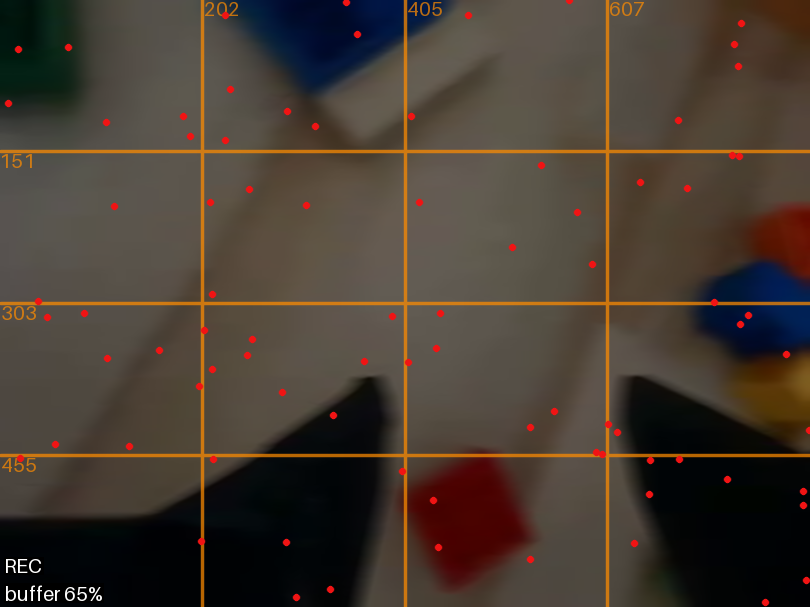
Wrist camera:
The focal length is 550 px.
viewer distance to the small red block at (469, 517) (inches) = 6.7
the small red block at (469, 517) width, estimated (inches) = 1.2
